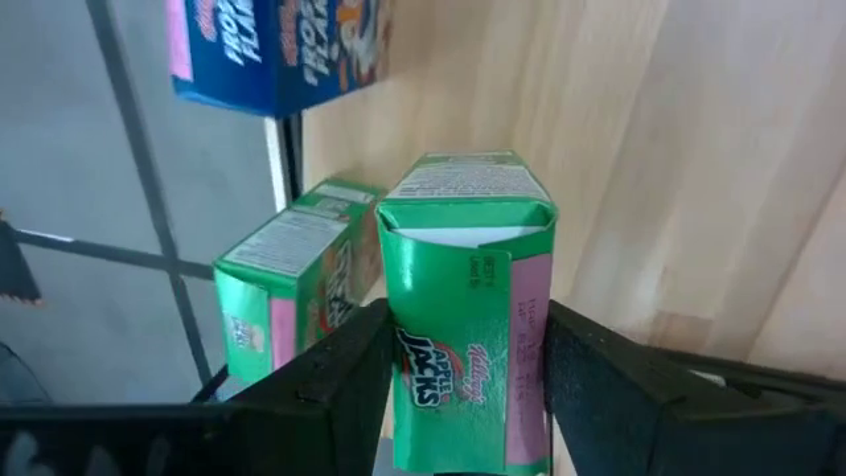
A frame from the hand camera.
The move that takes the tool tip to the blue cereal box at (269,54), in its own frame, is six centimetres left, seven centimetres up and six centimetres forward.
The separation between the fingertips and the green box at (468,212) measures three centimetres.
